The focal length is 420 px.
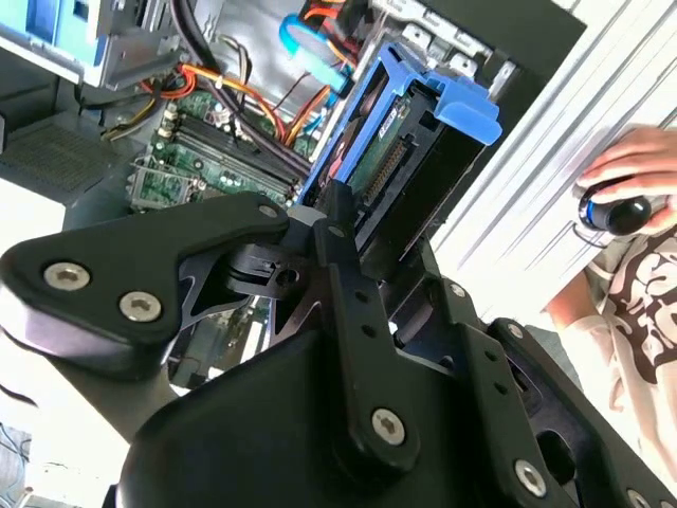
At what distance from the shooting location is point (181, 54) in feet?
1.199

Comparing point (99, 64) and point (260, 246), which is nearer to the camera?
point (260, 246)

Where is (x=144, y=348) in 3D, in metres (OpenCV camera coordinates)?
(-0.029, 0.015, 0.064)

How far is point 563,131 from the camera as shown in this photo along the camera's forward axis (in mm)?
436

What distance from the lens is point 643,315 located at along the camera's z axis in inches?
24.27

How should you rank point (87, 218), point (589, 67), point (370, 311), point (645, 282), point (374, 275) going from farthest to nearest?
point (645, 282) > point (589, 67) > point (87, 218) > point (374, 275) > point (370, 311)

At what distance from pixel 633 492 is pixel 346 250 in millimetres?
77

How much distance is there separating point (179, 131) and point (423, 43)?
0.909ft

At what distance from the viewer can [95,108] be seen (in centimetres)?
42.9

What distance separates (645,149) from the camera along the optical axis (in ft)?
1.337

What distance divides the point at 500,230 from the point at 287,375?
0.473m

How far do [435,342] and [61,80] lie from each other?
18.79 inches

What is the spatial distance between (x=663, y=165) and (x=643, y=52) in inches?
4.33

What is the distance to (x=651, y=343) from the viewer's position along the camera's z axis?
1.954 ft

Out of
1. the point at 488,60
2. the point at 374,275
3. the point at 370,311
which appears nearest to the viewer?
the point at 370,311

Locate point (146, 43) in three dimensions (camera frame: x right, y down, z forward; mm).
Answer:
(-145, -158, 316)

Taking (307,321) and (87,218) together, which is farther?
(87,218)

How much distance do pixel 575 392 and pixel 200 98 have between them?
0.415 m

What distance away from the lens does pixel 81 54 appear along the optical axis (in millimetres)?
257

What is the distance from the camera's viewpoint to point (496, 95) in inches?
10.31

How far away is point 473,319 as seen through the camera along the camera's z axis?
11.2 cm

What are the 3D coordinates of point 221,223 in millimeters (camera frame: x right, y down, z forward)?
(-27, -6, 96)
